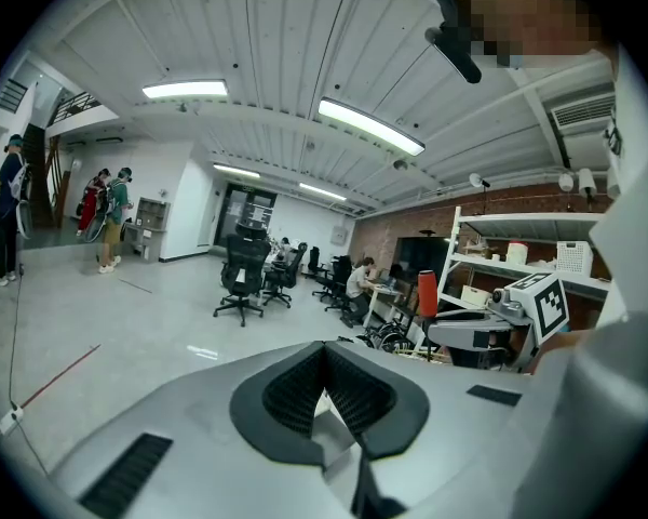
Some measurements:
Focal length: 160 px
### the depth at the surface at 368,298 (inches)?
117.8 inches.

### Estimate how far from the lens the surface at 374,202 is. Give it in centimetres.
428.7 centimetres.

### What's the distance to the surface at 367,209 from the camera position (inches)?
187.2 inches.

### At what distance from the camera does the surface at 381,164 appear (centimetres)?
258.8 centimetres.

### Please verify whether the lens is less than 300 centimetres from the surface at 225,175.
No.

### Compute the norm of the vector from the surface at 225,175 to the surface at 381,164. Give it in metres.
4.473 metres.

